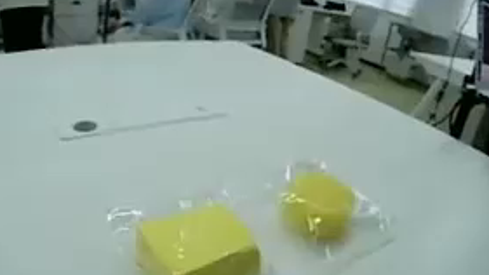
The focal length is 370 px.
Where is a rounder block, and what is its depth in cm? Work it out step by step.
Location: (319, 204)
Edges: (286, 191), (351, 224)
Size in pixels = √((351 − 286)² + (224 − 191)²) = 73 px
Actual size ≈ 7.9 cm
Depth = focal length × actual size ÷ size in pixels = 370 × 7.9 ÷ 73 = 40.0 cm
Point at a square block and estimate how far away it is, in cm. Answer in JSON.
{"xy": [197, 256], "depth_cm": 27.4}
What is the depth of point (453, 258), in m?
0.385
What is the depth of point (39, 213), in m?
0.326
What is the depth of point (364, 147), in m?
0.628
